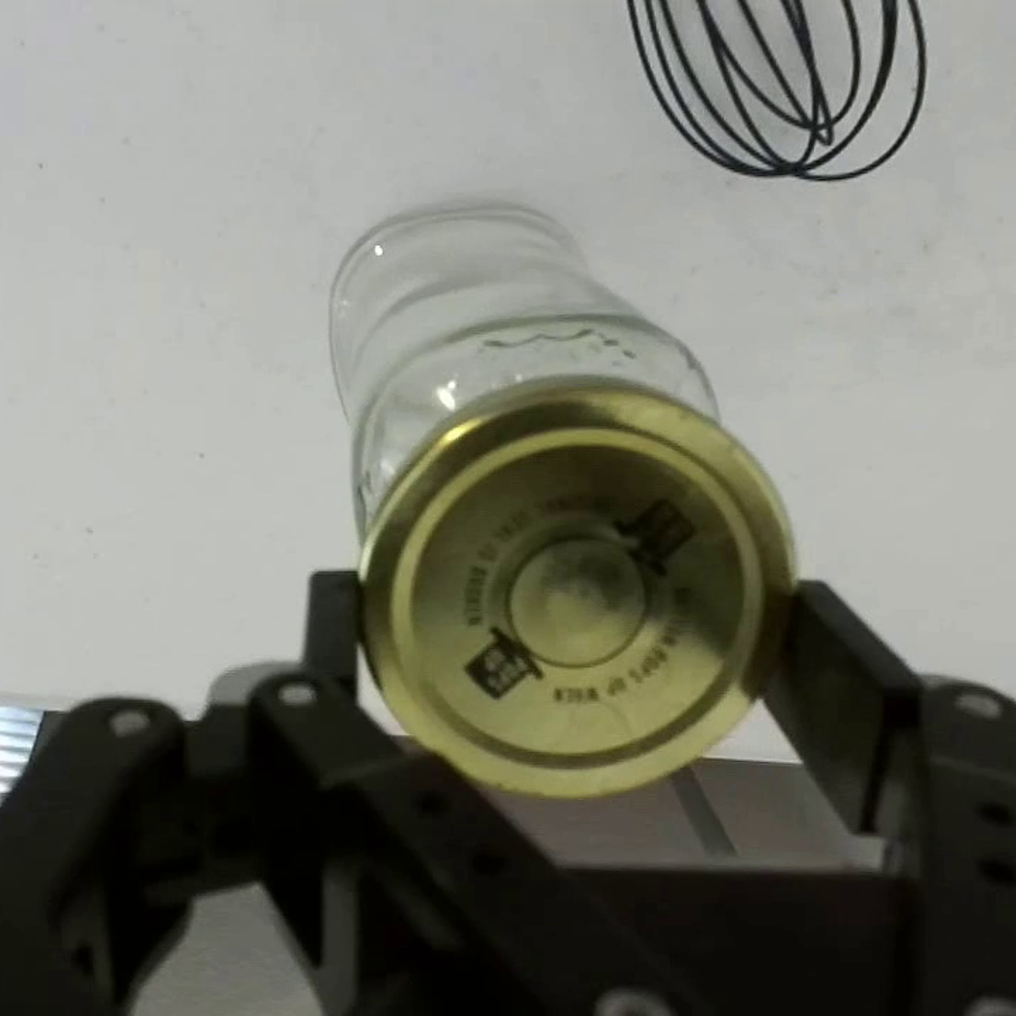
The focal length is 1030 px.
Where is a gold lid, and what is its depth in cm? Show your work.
Position in the image: (577, 548)
Edge pixels: (364, 541), (780, 633)
Apparent size = √((780 − 364)² + (633 − 541)²) = 426 px
Real size ≈ 6.4 cm
Distance = focal length × real size / apparent size = 1030 × 6.4 / 426 = 15.5 cm
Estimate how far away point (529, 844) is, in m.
0.090
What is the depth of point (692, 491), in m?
0.153
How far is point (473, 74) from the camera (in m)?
0.312
